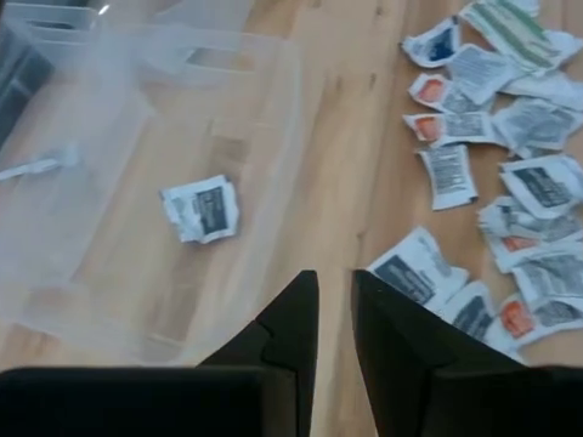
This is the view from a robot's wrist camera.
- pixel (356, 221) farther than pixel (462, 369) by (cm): 21.5
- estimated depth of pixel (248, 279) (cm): 26.7
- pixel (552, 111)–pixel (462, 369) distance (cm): 28.0
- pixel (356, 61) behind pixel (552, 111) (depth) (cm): 5.9
